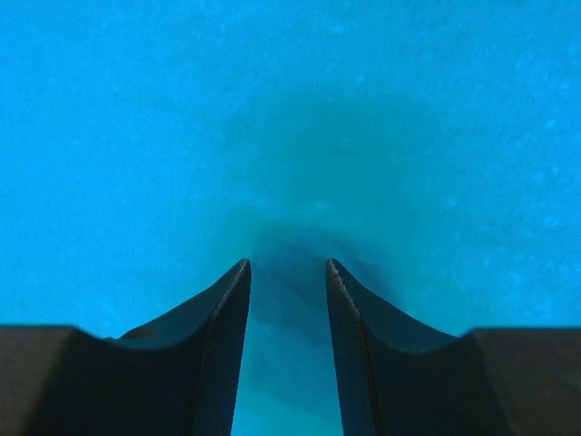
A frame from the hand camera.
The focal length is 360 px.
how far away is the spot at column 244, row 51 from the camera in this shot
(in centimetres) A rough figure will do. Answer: 14
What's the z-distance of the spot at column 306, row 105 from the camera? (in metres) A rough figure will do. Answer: 0.14
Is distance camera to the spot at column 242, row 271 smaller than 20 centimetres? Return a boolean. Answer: true
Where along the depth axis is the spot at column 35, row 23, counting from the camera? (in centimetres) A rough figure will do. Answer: 16
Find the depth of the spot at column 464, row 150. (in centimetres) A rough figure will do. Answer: 13
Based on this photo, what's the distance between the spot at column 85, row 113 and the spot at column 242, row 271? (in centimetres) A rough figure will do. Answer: 11
